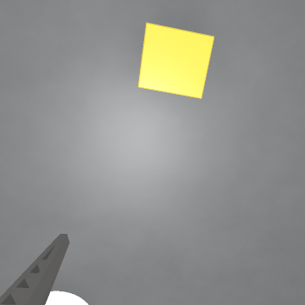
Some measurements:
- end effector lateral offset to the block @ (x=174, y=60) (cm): 1.2 to the left
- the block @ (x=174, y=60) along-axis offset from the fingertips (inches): 6.0
